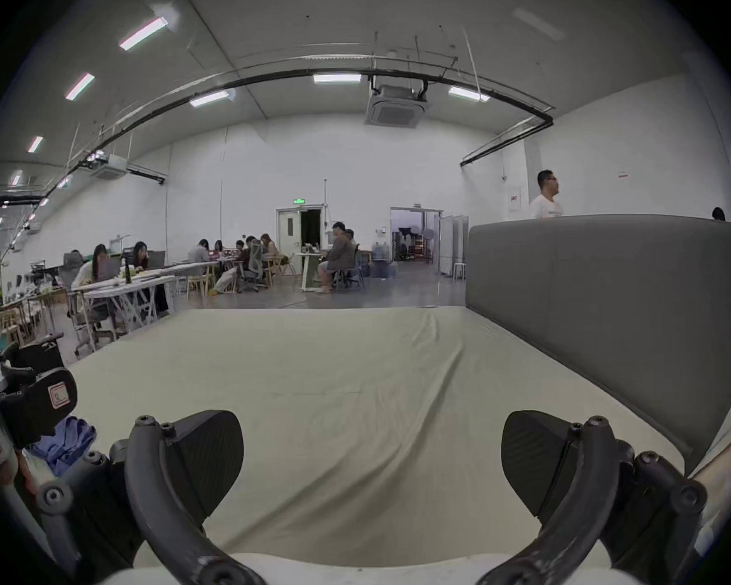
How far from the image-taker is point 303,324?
1139mm

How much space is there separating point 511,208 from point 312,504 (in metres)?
9.018

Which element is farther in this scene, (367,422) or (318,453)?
(367,422)

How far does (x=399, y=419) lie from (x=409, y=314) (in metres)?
0.863

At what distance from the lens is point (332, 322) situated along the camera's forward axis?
3.876 ft

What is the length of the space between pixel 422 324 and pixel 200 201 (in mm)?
8387

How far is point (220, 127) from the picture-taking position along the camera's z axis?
18.959 feet

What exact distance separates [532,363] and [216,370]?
3.480ft

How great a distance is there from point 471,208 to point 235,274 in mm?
7321

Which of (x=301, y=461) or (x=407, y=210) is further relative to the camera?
(x=407, y=210)

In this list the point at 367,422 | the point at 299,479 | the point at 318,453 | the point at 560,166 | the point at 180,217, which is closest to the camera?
the point at 299,479

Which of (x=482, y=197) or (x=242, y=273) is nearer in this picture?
(x=242, y=273)

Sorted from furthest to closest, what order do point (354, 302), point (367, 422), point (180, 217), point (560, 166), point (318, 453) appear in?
point (180, 217)
point (560, 166)
point (354, 302)
point (367, 422)
point (318, 453)

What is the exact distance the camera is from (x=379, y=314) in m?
1.293

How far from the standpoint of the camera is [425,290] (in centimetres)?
492.3

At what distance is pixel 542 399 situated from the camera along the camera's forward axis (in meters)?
0.464

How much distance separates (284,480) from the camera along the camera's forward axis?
302 mm

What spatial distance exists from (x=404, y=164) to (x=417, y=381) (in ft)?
24.921

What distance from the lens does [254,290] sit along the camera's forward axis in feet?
15.412

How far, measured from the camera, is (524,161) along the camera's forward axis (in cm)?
577.0

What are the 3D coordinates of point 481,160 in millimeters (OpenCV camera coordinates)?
(4049, -4699, 6885)

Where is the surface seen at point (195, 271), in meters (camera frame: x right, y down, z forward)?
(-2.140, -0.273, 2.477)

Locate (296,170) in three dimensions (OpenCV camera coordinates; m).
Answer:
(-2.125, -3.758, 6.498)
